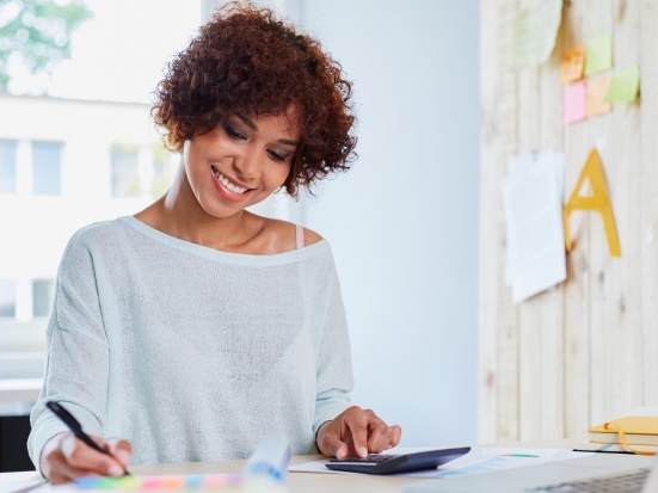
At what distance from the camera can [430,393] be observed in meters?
2.44

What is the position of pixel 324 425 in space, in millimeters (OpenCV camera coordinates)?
(-7, 269, 1282)

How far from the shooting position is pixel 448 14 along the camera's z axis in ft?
7.99

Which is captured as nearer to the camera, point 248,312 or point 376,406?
point 248,312

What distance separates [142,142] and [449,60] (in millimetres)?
964

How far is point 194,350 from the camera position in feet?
4.28

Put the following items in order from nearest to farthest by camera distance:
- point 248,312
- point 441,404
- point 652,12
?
1. point 248,312
2. point 652,12
3. point 441,404

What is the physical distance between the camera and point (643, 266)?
1654 millimetres

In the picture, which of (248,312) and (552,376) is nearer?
(248,312)

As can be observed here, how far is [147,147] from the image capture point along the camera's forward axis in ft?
8.66

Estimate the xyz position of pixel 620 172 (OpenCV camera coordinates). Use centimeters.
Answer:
(59, -15, 172)

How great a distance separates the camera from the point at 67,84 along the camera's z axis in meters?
2.54

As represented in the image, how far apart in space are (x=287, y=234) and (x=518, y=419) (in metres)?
0.88

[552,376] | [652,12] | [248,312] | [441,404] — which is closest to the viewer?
[248,312]

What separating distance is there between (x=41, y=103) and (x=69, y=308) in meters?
1.49

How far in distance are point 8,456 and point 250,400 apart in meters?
1.04

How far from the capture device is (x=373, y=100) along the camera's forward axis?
8.57 ft

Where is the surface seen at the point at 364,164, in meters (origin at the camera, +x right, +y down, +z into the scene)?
(0.11, -0.25, 2.62)

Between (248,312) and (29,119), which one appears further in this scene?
(29,119)

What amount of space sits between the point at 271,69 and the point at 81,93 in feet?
4.71

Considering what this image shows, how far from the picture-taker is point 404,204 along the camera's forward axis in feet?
8.23

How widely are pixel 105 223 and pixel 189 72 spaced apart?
0.27m

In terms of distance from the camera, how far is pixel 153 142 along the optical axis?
8.66 feet
